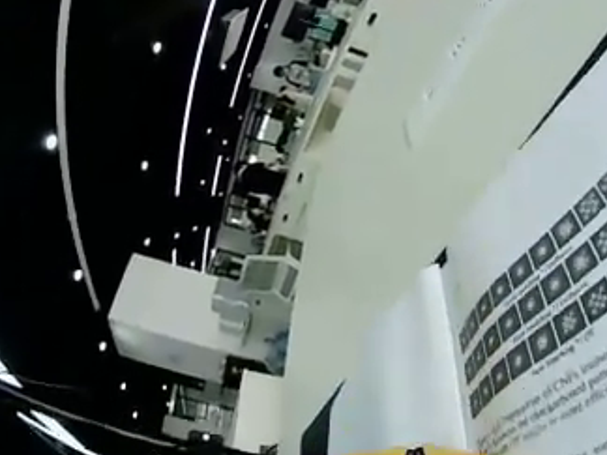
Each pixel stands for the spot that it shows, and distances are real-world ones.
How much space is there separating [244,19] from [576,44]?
664.7 centimetres

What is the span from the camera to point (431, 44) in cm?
33.1

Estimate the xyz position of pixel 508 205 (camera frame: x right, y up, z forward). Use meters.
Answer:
(0.065, 0.009, 0.114)

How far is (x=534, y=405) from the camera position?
76 millimetres

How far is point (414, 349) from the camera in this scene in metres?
0.156

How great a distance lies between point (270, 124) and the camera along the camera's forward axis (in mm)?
5688

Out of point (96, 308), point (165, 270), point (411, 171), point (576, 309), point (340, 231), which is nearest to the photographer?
point (576, 309)

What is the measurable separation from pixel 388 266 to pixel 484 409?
0.161 m

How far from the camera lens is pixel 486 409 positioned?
0.309ft

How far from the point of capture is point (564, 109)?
9.9 cm

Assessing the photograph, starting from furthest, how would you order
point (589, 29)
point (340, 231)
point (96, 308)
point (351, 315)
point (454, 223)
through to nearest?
1. point (96, 308)
2. point (340, 231)
3. point (351, 315)
4. point (454, 223)
5. point (589, 29)

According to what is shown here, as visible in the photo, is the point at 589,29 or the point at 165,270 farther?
the point at 165,270

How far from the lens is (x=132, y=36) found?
3.392 meters

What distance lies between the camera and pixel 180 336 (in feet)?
13.576

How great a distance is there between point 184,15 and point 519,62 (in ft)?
16.127

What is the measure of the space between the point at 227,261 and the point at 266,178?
4.179 feet

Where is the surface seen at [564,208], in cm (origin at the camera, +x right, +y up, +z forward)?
(6.8, 0.7, 8.8)

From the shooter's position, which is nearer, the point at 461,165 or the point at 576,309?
the point at 576,309

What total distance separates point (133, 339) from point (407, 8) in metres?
4.686

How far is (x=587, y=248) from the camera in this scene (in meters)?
0.076

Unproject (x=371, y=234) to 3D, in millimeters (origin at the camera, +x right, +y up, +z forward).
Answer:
(55, -6, 318)

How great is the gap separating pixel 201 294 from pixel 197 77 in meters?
2.944

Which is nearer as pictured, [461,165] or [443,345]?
[443,345]
